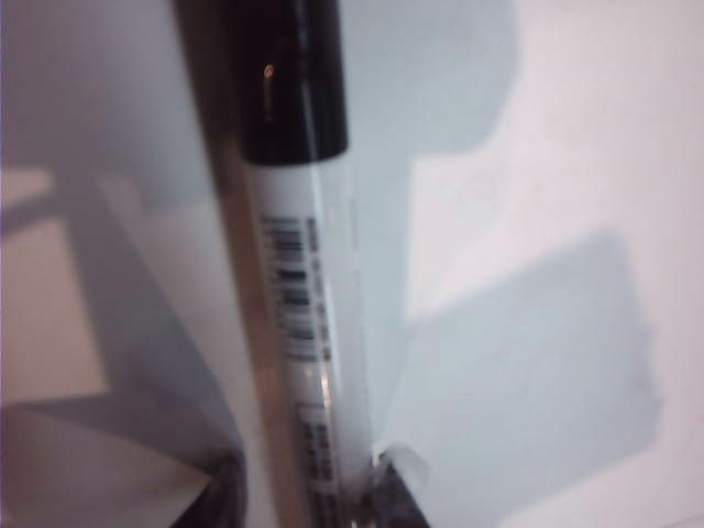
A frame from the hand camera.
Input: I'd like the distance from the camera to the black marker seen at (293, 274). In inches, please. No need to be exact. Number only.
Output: 3
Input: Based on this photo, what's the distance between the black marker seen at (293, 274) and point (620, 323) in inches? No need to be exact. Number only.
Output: 3
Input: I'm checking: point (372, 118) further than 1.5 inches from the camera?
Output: yes
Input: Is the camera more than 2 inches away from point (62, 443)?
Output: yes
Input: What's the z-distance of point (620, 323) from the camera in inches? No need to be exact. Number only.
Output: 4
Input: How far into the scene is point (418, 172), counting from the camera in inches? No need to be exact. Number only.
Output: 3
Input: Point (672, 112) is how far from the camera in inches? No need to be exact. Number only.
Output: 4
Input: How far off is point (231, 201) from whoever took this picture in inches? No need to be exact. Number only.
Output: 3
